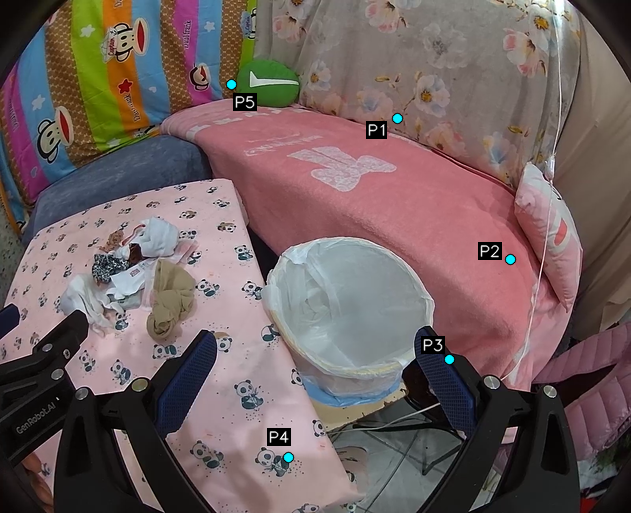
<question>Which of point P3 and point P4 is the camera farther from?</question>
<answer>point P4</answer>
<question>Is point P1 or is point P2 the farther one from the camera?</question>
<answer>point P1</answer>
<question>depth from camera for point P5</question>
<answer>about 0.969 m</answer>
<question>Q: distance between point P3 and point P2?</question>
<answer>about 0.513 m</answer>
